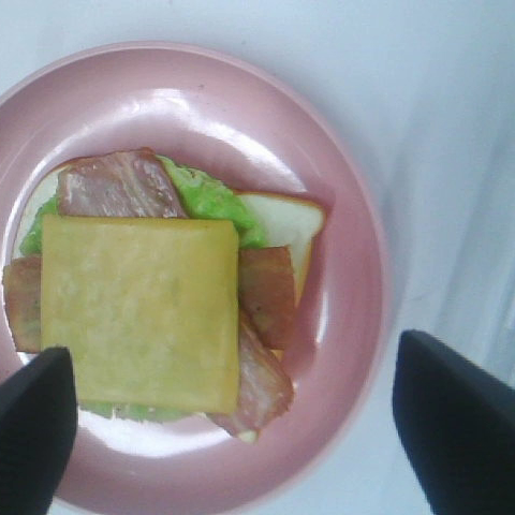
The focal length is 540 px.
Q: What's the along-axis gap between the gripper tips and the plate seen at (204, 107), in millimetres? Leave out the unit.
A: 143
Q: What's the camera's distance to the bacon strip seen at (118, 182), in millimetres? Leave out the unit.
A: 222
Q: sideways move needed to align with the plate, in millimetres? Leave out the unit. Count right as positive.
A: -6
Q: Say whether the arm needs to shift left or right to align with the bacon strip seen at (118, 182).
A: left
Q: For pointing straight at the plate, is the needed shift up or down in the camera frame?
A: up
